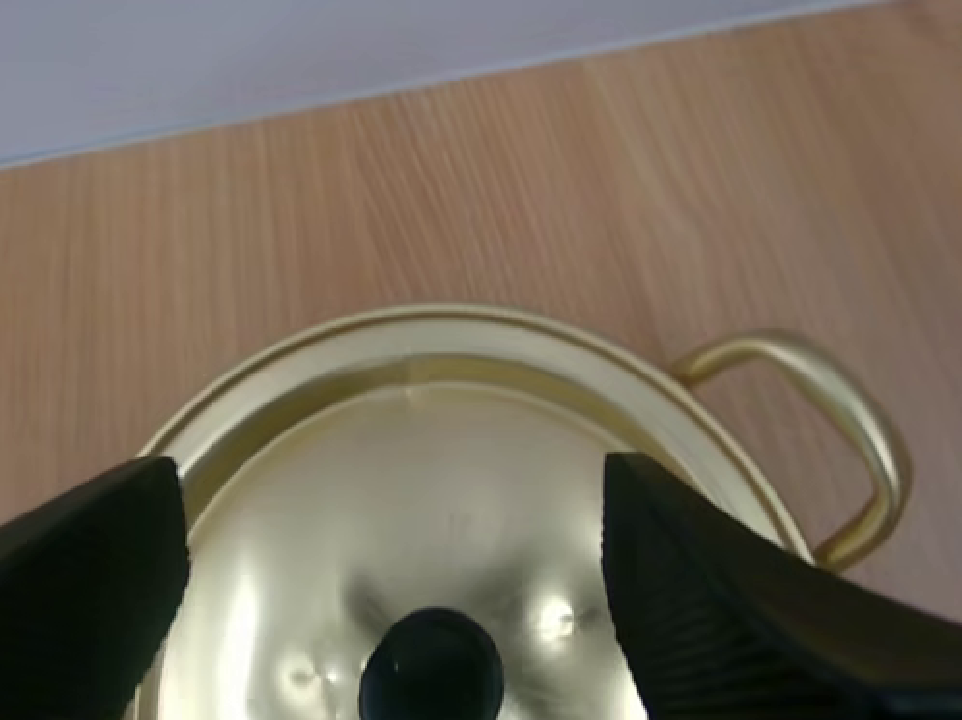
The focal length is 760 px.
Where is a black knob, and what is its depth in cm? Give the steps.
Position in the image: (431, 680)
Endpoints: (360, 684), (503, 684)
Size in the image = 503 − 360 = 143 px
Real size ≈ 2.6 cm
Depth = focal length × real size / size in the image = 760 × 2.6 / 143 = 13.8 cm
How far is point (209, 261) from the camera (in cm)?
27.1
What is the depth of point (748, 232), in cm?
26.5
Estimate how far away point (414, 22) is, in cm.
26.2
